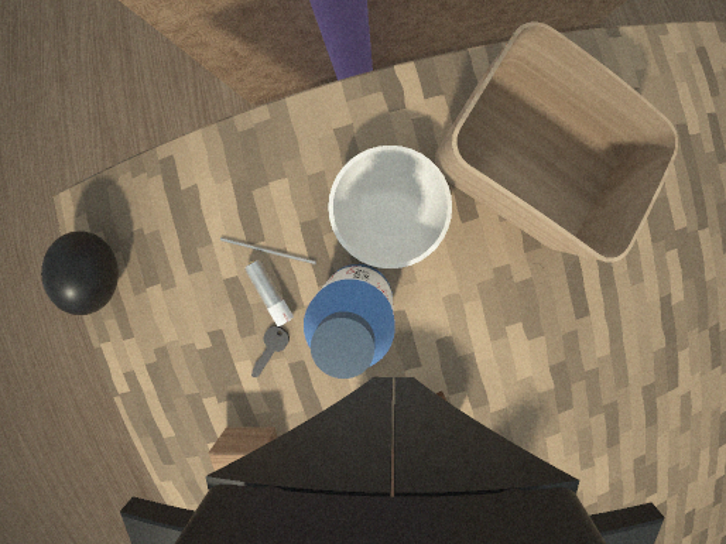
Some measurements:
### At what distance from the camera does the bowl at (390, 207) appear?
30.4 cm

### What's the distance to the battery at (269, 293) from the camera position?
30.7 cm

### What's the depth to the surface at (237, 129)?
30.6 cm

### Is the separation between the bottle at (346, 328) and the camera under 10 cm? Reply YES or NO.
NO

